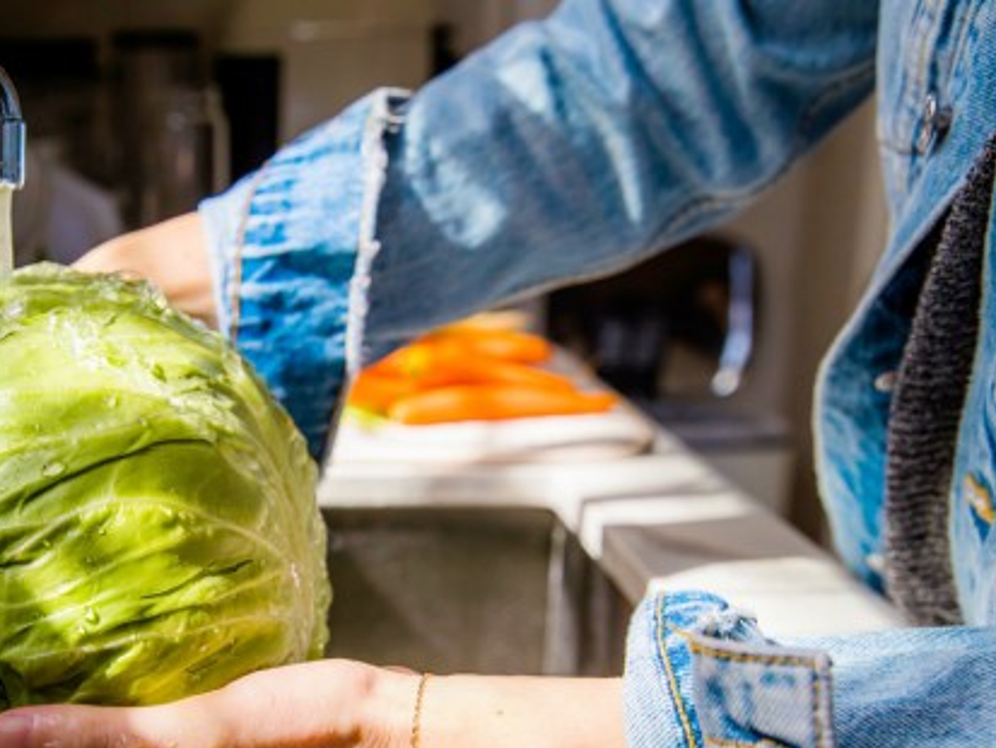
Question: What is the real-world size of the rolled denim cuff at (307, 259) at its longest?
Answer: 12.6 centimeters

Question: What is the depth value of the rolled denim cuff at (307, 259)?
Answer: 79.3 centimeters

